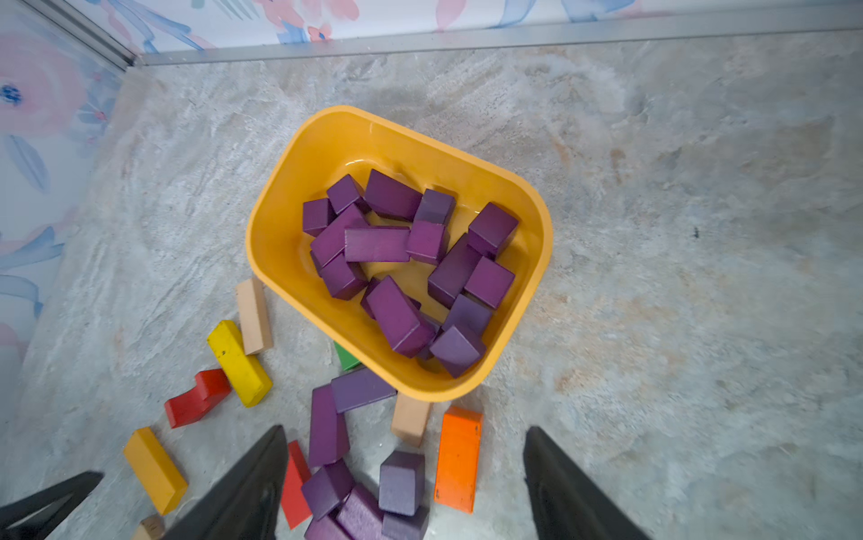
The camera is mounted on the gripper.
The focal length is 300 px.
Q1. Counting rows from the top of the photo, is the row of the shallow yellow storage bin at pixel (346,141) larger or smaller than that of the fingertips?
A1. The row number is smaller for the shallow yellow storage bin at pixel (346,141).

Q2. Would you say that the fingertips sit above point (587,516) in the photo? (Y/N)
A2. Y.

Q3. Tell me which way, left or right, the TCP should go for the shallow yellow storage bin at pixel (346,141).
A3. Left.

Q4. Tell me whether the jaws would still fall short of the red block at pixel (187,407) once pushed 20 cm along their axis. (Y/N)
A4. N.

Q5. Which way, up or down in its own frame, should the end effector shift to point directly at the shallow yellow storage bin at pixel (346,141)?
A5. Shift up.

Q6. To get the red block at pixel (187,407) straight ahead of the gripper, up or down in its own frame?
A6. Move down.

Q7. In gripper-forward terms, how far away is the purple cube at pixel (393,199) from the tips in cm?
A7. About 20.7 cm along the axis.

